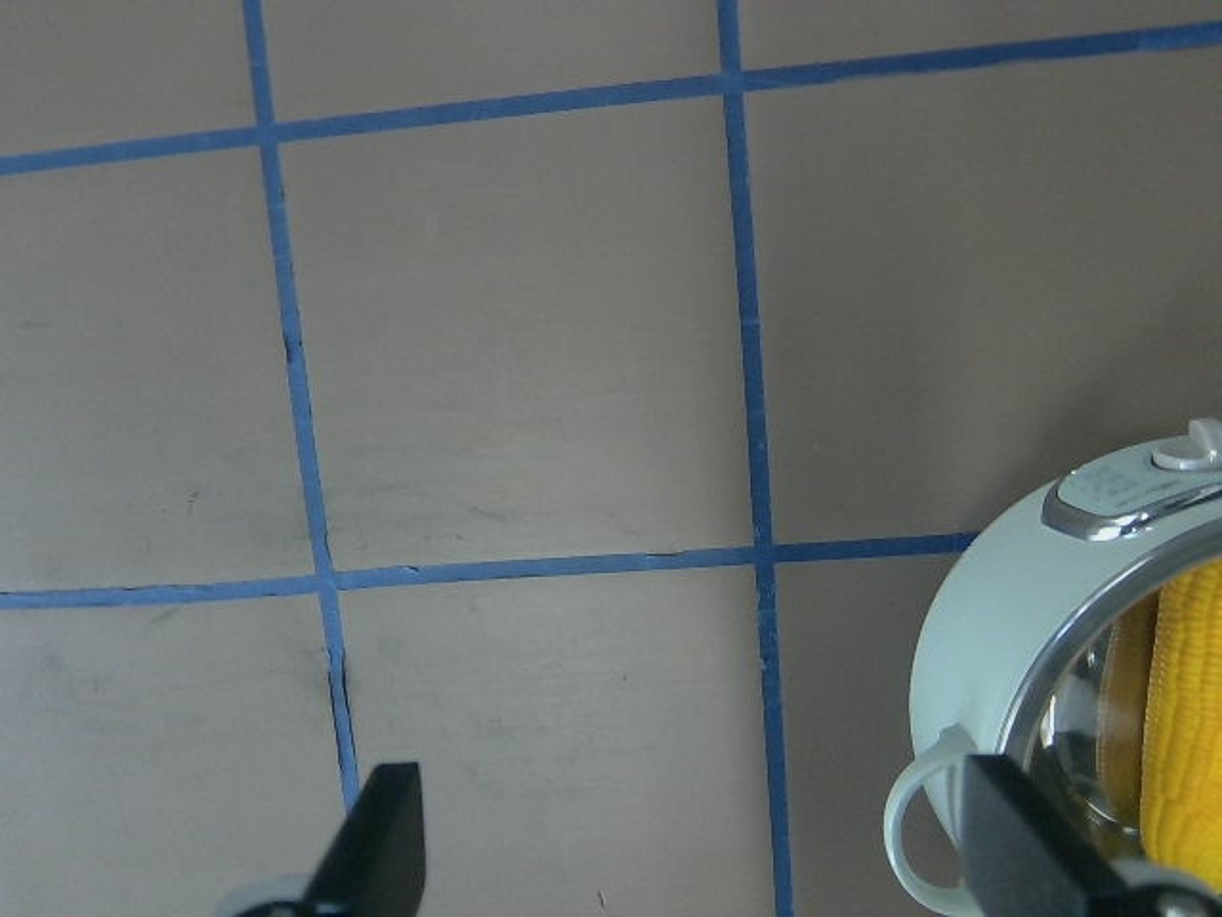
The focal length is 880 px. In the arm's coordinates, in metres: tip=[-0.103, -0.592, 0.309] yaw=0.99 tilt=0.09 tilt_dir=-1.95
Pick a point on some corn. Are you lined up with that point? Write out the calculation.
Corn: pixel (1180, 746)
Spot straight below the gripper: (693, 498)
Offset right in the picture ≈ 0.208 m
Offset up in the picture ≈ -0.092 m
Picture right, in the arm's axes = (cos(yaw), sin(yaw)) = (cos(0.99), sin(0.99)) = (0.549, 0.836)
Picture up, in the arm's axes = (-sin(yaw), cos(yaw)) = (-0.836, 0.549)
Move = offset right × picture right + offset up × picture up = 0.208 × (0.549, 0.836) + (-0.092) × (-0.836, 0.549) = (0.191, 0.123) m
Target = tip + move = (-0.103, -0.592) + (0.191, 0.123) = (0.088, -0.469) m
Distance to move = √(0.191² + 0.123²) = 0.227 m
Lined up (within 0.02 m)? 0.227 ≥ 0.02, so no
